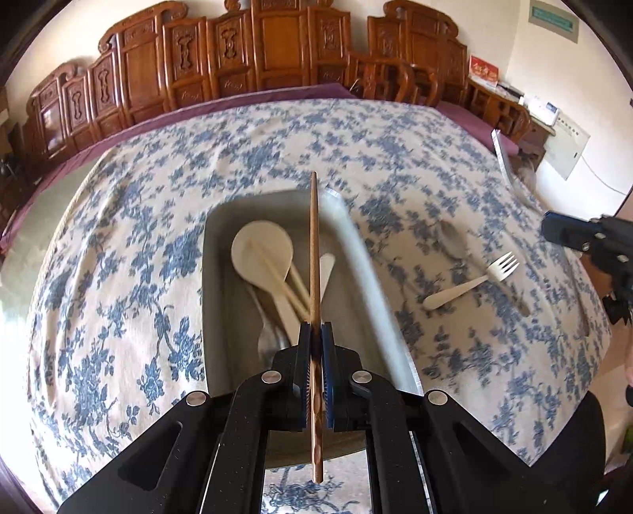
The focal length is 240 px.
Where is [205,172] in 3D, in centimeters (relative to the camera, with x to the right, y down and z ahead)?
(-16.7, -14.6, 32.1)

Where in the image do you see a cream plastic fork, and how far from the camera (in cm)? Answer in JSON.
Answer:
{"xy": [471, 283], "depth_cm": 22.8}

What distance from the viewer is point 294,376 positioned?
8.0 cm

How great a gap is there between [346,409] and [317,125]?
1.586 feet

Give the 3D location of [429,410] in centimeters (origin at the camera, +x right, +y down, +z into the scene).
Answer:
(3.6, 4.5, 6.1)

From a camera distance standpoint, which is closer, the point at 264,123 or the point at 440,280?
the point at 440,280

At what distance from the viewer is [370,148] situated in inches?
14.74

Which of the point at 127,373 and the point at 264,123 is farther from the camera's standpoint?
the point at 264,123

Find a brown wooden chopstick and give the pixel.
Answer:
(315, 245)

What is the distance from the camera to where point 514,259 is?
252 millimetres

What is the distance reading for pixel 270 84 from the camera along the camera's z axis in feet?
3.019

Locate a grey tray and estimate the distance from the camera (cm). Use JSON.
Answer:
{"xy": [222, 301], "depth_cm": 19.4}

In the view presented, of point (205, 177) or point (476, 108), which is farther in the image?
point (476, 108)

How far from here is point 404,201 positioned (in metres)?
0.298

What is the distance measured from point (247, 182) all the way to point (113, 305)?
0.756ft

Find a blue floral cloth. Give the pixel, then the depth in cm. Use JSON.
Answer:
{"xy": [119, 277], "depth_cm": 21.7}

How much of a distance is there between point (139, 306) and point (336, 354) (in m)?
0.216

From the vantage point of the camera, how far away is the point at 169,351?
18.0 centimetres

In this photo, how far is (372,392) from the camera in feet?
0.236

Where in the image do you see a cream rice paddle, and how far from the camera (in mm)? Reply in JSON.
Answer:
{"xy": [262, 250], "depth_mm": 216}

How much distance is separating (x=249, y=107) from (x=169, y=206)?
1.235ft

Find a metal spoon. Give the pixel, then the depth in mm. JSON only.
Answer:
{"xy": [455, 237], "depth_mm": 267}

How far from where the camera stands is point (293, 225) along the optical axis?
24.6 cm
